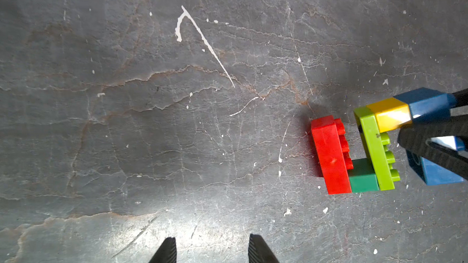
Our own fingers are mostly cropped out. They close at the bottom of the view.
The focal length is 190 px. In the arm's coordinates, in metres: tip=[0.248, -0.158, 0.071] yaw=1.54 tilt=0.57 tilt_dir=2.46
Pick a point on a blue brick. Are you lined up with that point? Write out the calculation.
Blue brick: at (429, 103)
Where the gripper would land: (185, 208)
Error right in the picture ≈ 0.160 m
Error up in the picture ≈ 0.077 m
Picture right, in the arm's axes = (cos(yaw), sin(yaw)) = (cos(1.54), sin(1.54)) = (0.031, 1.000)
Picture up, in the arm's axes = (-sin(yaw), cos(yaw)) = (-1.000, 0.031)
Move = error right × picture right + error up × picture up = 0.160 × (0.031, 1.000) + 0.077 × (-1.000, 0.031) = (-0.072, 0.162) m
Goal = tip + move = (0.248, -0.158) + (-0.072, 0.162) = (0.176, 0.004) m
Distance to move = √((-0.072)² + 0.162²) = 0.177 m
Lined up (within 0.02 m)? 0.177 ≥ 0.02, so no
